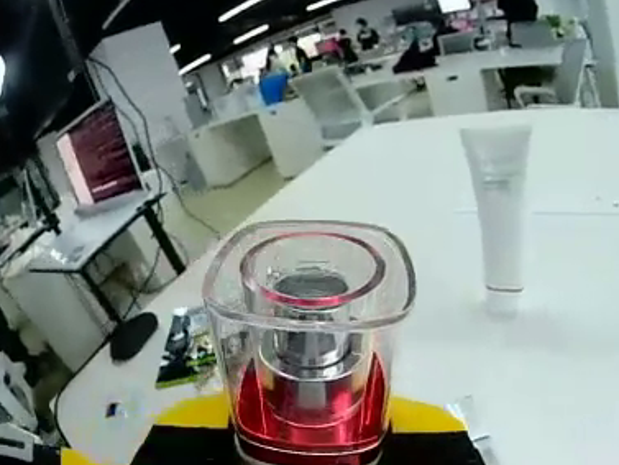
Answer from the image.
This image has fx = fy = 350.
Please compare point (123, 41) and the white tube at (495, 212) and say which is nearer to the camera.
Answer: The white tube at (495, 212) is closer to the camera.
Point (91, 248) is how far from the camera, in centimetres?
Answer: 56.9 centimetres, roughly.
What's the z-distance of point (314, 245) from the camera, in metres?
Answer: It's about 0.077 metres away.
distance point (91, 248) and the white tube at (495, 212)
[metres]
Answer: Roughly 0.650 metres.
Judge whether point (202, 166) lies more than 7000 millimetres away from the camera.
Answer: no
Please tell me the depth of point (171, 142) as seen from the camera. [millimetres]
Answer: It's 4072 millimetres away.
